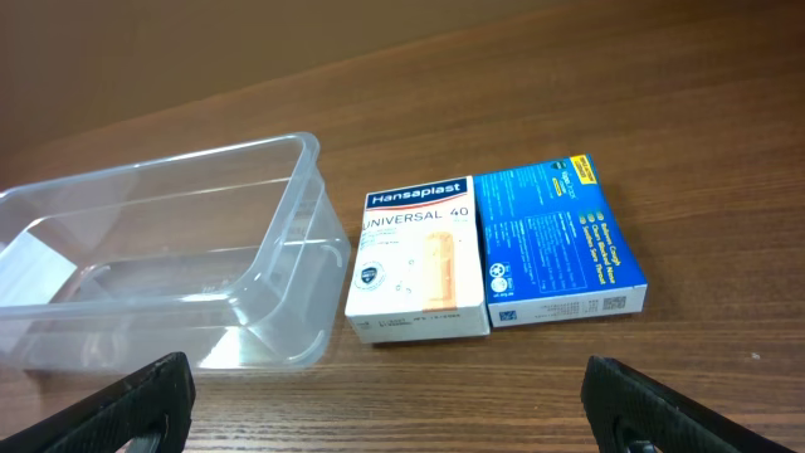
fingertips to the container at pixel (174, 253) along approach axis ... 26 cm.
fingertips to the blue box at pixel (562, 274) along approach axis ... 12 cm.
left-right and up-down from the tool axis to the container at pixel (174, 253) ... 21 cm left; 11 cm down.
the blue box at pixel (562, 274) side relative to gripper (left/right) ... Right.
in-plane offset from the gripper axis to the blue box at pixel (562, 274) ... 9 cm right; 5 cm down.
